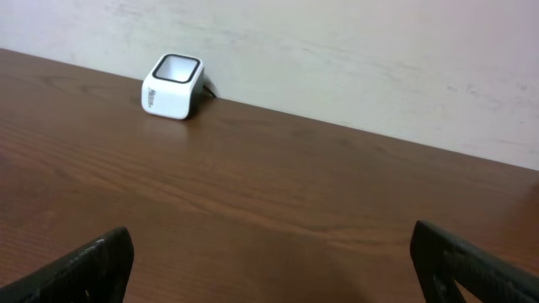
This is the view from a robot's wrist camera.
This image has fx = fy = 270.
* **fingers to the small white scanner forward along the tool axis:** 414 millimetres
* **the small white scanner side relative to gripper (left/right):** left
